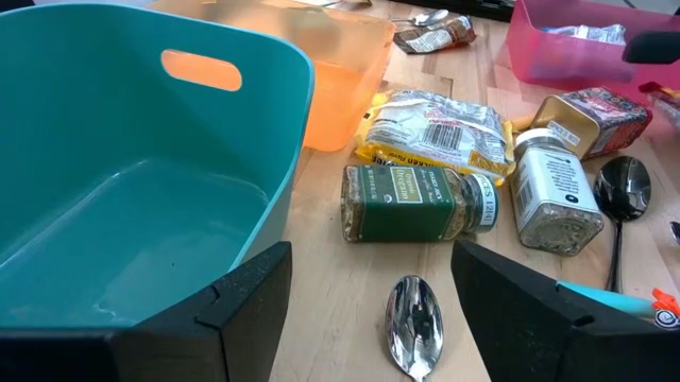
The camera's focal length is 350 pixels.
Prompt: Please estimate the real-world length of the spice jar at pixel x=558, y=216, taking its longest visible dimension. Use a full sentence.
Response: Lengthwise, the spice jar at pixel x=558, y=216 comes in at around 4.5 inches.

